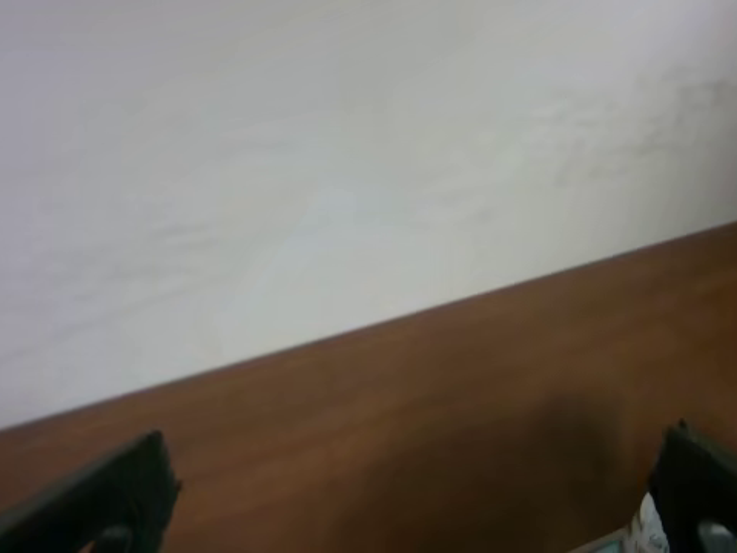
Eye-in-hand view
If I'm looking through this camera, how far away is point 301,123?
382 millimetres
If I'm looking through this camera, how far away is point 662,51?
443 millimetres
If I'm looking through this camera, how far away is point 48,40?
311 millimetres
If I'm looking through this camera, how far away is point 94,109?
337 millimetres
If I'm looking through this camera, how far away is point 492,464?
368 millimetres
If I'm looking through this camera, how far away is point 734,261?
547 millimetres
